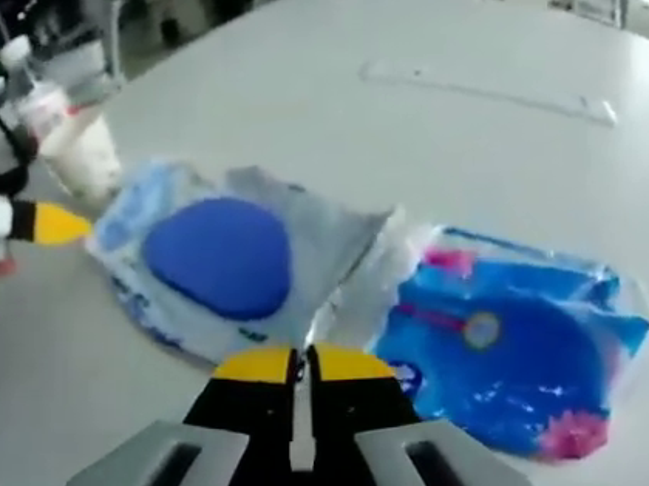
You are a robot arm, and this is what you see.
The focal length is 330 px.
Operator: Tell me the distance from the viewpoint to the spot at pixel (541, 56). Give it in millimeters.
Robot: 324 millimeters
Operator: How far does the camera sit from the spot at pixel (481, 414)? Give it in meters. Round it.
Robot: 0.12 meters
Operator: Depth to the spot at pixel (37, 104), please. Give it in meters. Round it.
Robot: 0.18 meters
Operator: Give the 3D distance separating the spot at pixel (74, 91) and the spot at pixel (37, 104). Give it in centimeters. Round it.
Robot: 168 centimeters
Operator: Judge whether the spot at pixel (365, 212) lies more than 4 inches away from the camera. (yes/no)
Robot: yes
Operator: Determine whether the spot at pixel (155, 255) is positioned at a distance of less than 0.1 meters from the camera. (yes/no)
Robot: no
